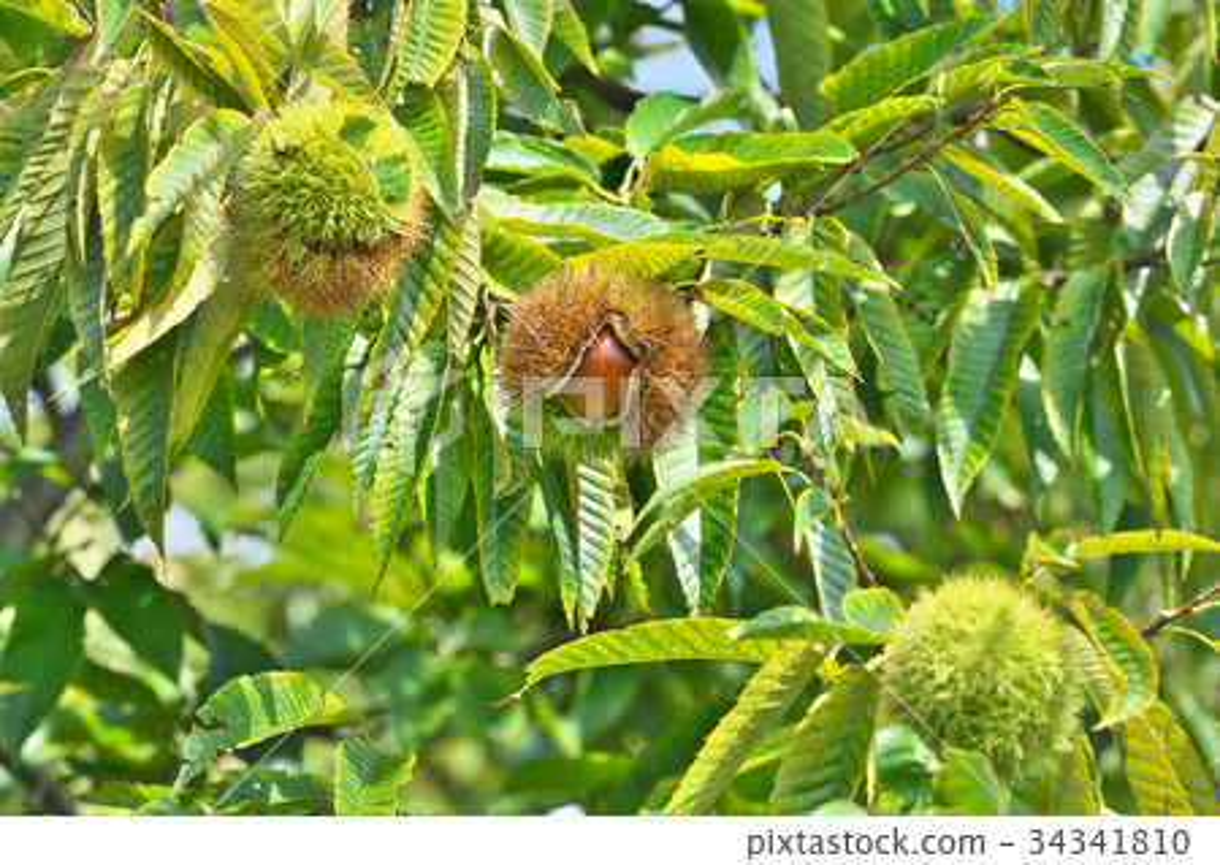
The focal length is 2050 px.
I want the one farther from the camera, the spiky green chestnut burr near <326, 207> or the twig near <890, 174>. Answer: The twig.
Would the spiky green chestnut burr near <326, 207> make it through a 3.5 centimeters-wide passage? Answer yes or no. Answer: No.
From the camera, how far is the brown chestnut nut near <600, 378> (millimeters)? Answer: About 591 millimeters.
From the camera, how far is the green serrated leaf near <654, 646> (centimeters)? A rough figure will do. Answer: About 59 centimeters.
